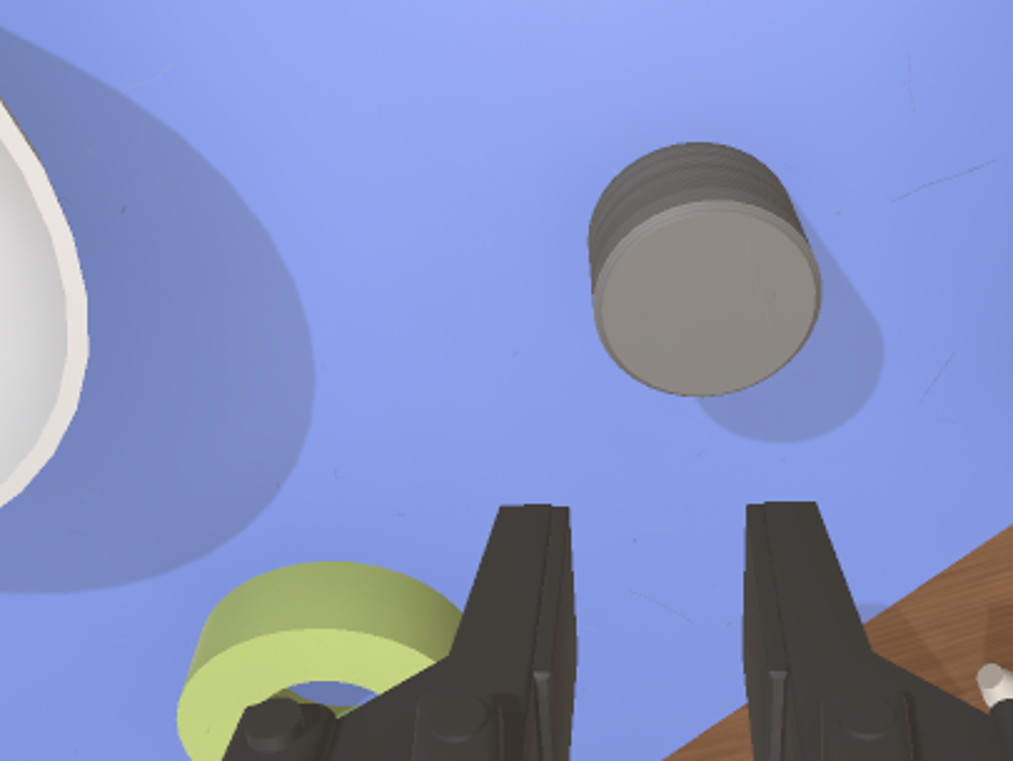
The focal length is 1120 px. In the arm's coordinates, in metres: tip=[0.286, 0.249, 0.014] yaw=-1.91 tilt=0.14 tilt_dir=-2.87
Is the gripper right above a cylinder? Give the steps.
Cylinder: at (702, 270)
Spot straight below the gripper: (622, 294)
Gap right in the picture ≈ 0.013 m
Gap up in the picture ≈ 0.003 m
Picture right, in the arm's axes = (cos(yaw), sin(yaw)) = (cos(-1.91), sin(-1.91)) = (-0.333, -0.943)
Picture up, in the arm's axes = (-sin(yaw), cos(yaw)) = (0.943, -0.333)
Move = gap right × picture right + gap up × picture up = 0.013 × (-0.333, -0.943) + 0.003 × (0.943, -0.333) = (-0.002, -0.013) m
New position = tip + move = (0.286, 0.249) + (-0.002, -0.013) = (0.284, 0.236) m
Length of the move = √((-0.002)² + (-0.013)²) = 0.013 m
Lined up (within 0.02 m)? 0.013 < 0.02, so yes
